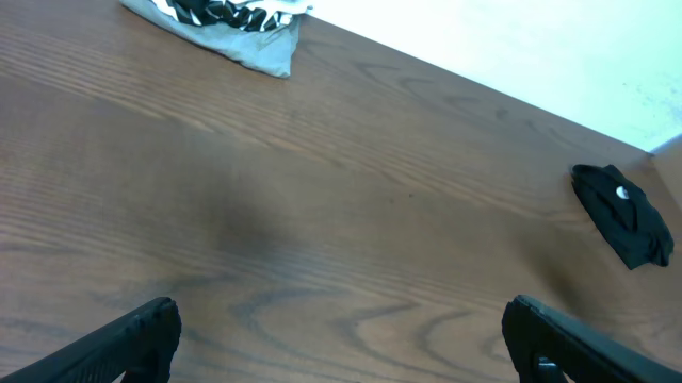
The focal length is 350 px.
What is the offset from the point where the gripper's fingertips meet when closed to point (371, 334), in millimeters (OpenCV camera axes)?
(32, 127, 293)

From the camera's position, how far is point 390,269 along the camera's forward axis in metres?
0.442

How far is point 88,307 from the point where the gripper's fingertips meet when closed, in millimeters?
310

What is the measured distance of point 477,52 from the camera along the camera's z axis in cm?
72.2

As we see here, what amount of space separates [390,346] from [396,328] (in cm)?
2.3

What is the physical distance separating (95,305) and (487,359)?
432 millimetres

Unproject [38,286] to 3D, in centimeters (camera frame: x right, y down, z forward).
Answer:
(-26.2, 8.2, 29.5)

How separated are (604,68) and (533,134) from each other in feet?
0.667

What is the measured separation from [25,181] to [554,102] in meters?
0.970

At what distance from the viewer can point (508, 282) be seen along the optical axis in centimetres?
50.8

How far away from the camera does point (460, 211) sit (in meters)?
0.547

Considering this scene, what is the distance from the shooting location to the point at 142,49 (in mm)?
468

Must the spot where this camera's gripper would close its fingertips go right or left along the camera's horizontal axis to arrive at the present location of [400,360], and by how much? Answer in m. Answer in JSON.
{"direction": "right", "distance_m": 0.064}

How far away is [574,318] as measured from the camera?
522 millimetres

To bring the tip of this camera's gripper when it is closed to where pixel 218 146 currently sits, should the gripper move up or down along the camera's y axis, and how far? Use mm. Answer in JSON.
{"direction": "up", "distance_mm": 92}

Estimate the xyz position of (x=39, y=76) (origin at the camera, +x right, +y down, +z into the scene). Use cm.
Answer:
(-34.8, -13.3, 39.3)

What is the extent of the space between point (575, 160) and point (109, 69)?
89.3 centimetres

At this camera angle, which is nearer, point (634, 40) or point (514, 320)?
point (514, 320)

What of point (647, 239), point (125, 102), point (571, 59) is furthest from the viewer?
point (571, 59)

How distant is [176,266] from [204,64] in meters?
0.303

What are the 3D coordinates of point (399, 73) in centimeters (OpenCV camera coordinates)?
(10.9, -23.2, 67.7)

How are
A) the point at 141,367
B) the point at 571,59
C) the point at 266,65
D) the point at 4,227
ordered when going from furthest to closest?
the point at 571,59
the point at 266,65
the point at 4,227
the point at 141,367

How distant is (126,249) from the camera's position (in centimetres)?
33.6

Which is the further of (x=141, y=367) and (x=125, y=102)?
(x=125, y=102)

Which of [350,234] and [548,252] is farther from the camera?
[548,252]

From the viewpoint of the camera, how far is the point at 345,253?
42.9 cm

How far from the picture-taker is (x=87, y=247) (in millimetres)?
324
